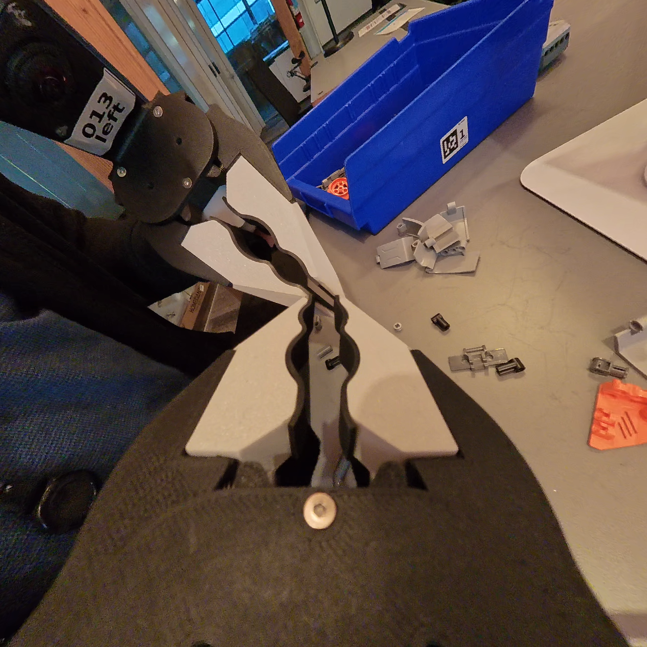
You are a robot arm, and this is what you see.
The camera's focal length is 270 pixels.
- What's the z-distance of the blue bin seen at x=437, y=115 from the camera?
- I'd say 28.3 cm.
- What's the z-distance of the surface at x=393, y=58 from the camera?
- I'd say 42.1 cm.
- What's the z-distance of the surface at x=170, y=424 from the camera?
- I'd say 6.9 cm.
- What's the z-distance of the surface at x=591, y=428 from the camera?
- I'd say 15.4 cm.
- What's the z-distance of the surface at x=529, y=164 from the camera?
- I'd say 28.0 cm.
